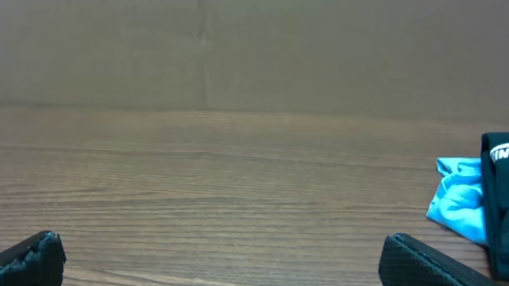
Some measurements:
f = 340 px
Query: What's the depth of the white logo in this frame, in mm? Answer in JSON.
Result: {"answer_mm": 352}
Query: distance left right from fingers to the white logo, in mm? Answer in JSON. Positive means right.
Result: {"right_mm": 290}
